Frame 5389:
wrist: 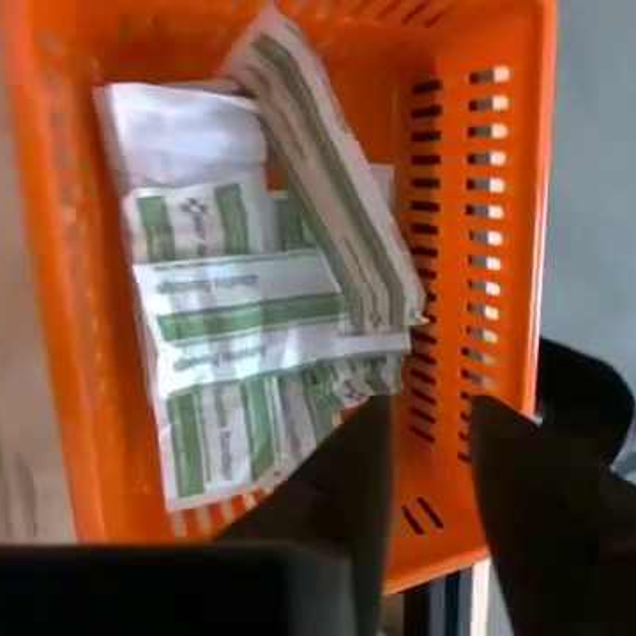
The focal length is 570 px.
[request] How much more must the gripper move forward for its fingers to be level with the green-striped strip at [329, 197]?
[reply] 2.3 in
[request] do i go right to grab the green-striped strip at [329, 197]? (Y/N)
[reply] N
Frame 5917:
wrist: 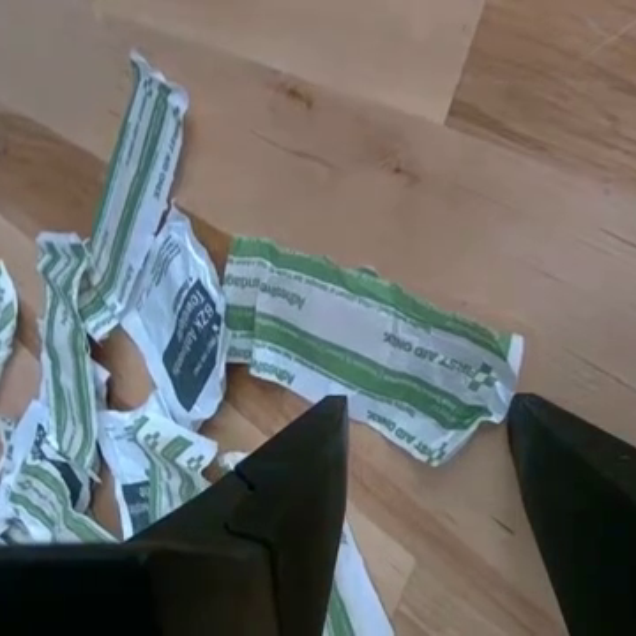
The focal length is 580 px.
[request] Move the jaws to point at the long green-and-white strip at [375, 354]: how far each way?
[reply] 0.5 in left, then 0.3 in up
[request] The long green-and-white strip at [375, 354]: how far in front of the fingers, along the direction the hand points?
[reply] 0.5 in
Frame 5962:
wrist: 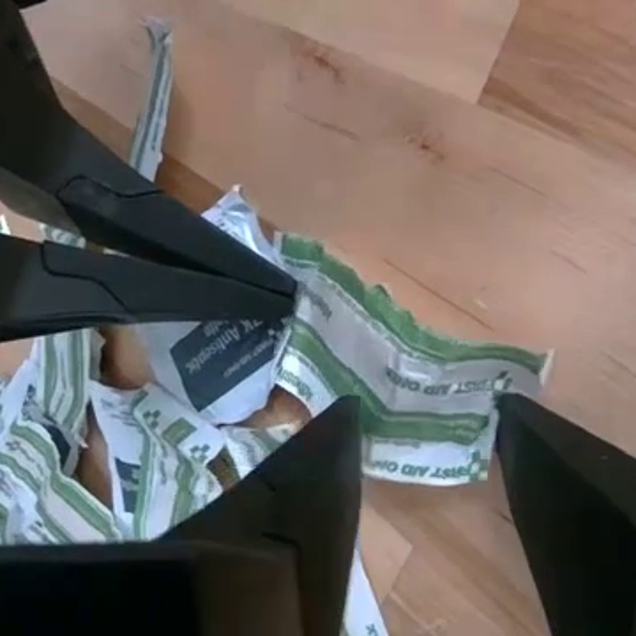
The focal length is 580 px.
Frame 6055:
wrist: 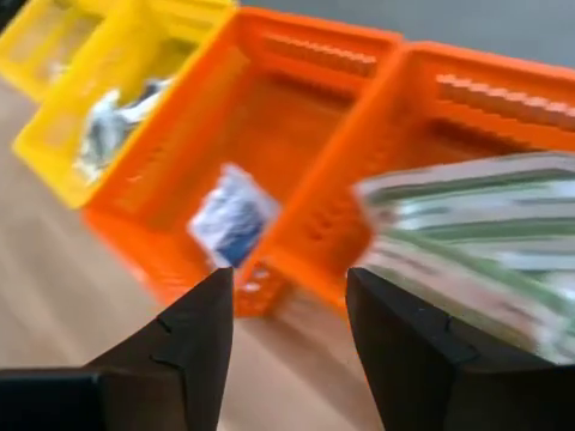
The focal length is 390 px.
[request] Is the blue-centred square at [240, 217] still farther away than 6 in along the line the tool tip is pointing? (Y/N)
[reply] N
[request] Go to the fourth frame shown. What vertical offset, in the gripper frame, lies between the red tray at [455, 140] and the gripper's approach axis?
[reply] 0.9 in up
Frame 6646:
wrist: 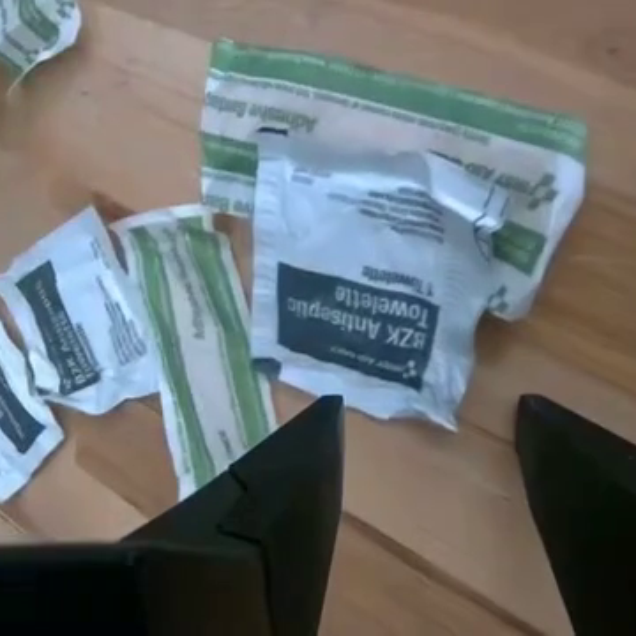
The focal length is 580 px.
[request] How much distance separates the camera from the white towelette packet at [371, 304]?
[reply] 4.6 in
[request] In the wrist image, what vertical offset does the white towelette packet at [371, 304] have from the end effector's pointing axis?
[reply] 0.7 in up
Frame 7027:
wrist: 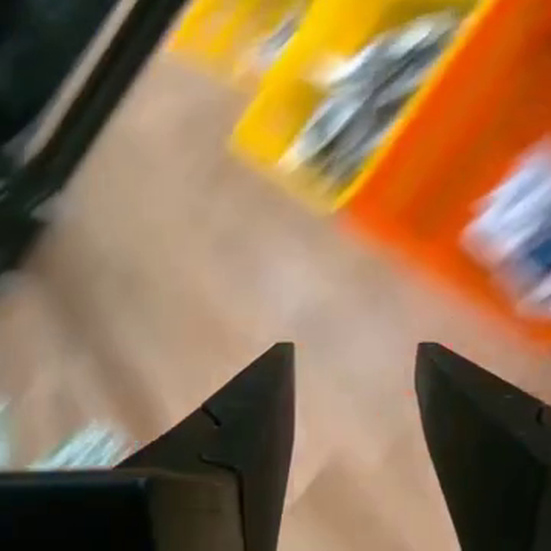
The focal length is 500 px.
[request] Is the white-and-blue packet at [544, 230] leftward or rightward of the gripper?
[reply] right
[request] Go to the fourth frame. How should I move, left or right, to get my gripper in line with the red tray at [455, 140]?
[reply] right
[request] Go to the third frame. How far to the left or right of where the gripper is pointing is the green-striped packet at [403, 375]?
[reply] 0.3 in left
